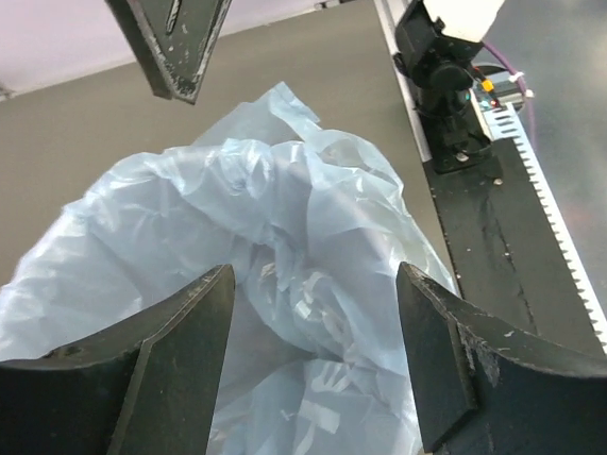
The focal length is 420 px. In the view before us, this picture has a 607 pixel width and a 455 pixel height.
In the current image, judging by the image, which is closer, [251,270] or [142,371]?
[142,371]

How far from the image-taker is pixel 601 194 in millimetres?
458

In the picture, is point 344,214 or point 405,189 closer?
point 344,214

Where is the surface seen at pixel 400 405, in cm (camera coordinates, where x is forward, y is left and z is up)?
(18.5, -4.3, -8.0)

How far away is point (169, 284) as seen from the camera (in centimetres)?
32.0

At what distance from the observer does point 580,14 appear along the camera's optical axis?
552mm

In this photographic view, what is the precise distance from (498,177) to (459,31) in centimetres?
17.9

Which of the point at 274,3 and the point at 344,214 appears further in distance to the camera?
the point at 274,3

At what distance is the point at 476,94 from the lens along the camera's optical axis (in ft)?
1.783

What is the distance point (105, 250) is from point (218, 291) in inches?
7.23

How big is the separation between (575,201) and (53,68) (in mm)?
887

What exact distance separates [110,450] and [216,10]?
211 millimetres

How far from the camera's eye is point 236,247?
0.303 metres

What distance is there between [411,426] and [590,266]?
1.193ft

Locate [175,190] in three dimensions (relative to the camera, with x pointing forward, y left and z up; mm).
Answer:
(266, 81, 24)

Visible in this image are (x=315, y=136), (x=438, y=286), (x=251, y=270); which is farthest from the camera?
(x=251, y=270)

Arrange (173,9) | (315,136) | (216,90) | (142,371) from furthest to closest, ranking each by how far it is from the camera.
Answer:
(216,90) > (315,136) > (173,9) > (142,371)

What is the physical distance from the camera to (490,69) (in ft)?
1.802

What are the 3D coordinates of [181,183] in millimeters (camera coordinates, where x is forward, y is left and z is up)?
(261, 76, 28)

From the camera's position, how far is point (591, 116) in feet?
1.624

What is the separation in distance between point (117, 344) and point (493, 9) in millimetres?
436

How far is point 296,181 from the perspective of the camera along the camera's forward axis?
23.5 cm

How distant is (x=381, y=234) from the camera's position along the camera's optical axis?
0.658 ft
